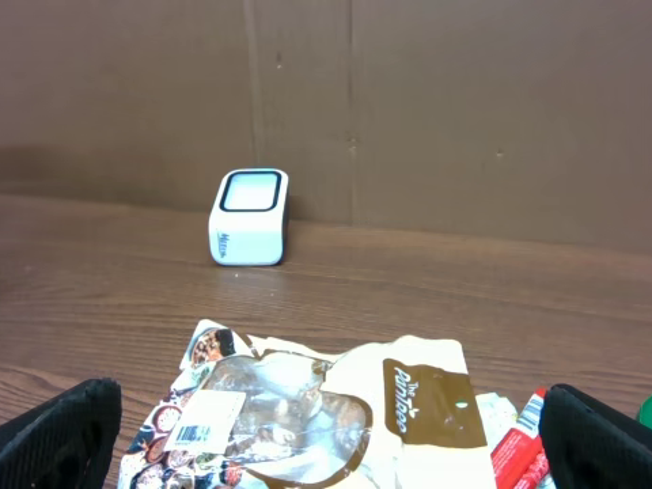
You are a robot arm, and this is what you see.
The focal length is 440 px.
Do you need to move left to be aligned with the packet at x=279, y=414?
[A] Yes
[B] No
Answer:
[A]
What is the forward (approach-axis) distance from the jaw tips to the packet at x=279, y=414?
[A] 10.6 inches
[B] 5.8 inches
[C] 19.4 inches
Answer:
[B]
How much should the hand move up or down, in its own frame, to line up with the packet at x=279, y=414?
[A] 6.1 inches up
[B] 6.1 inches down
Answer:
[B]
